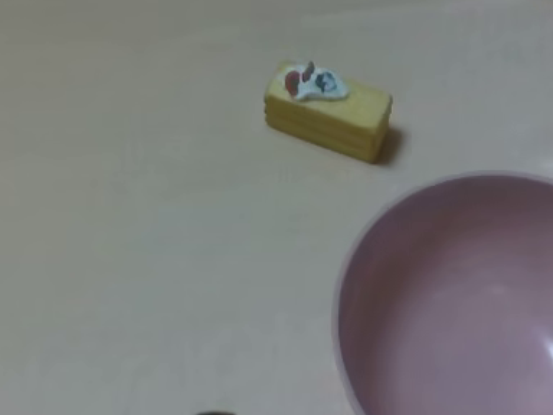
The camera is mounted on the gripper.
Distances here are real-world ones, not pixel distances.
1. How far do you reckon the spot at pixel <327, 352> is from the spot at pixel <61, 391>? No need to be exact. Say it as you would aloud.
five inches
2. How far do you reckon the spot at pixel <43, 265> is from the spot at pixel <259, 267>? No need to be exact. Say it as you would aloud.
five inches
3. How far do you reckon the spot at pixel <41, 195> is from the spot at pixel <187, 208>? No need to be exact. Say it as you would aloud.
three inches
